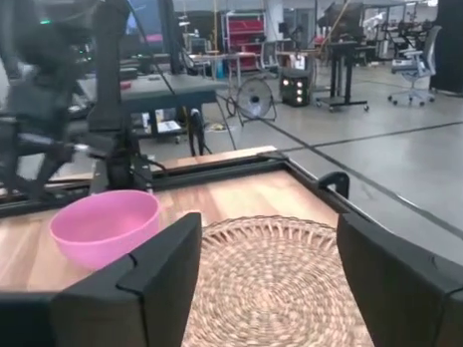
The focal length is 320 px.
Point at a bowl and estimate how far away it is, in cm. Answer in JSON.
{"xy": [105, 224], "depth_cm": 53.5}
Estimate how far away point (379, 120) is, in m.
4.278
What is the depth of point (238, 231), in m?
0.534
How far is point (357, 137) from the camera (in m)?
3.685
